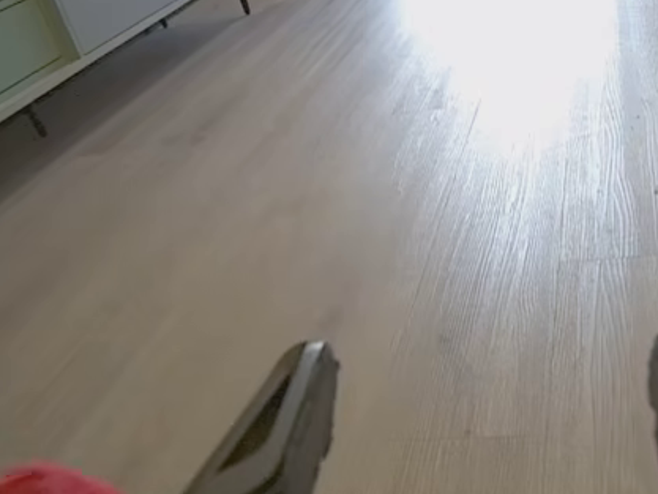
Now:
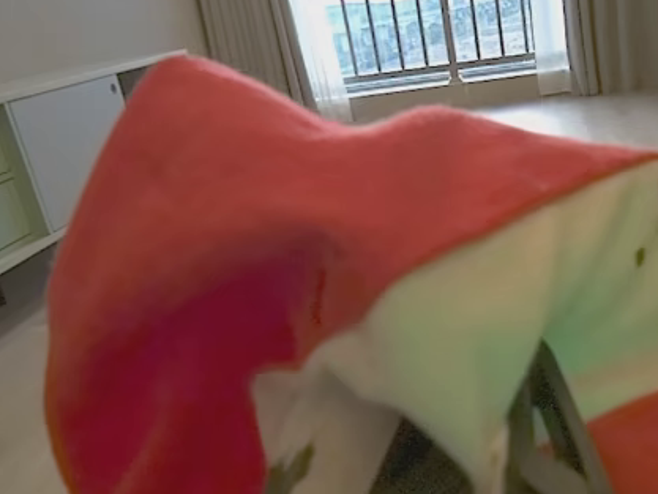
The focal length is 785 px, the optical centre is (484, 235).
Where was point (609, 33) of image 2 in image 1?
out of view
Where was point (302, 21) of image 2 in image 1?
out of view
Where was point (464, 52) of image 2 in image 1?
out of view
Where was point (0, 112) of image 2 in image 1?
out of view
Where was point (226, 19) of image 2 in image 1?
out of view
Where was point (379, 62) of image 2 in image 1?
out of view
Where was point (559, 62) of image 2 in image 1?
out of view
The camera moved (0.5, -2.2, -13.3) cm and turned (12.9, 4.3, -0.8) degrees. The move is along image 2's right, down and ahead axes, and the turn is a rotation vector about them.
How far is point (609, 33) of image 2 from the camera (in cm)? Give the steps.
Match in image 1: out of view, so can't triangulate
Estimated depth ≈ 349.9 cm
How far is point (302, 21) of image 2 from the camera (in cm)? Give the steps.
Match in image 1: out of view, so can't triangulate
Estimated depth ≈ 345.8 cm
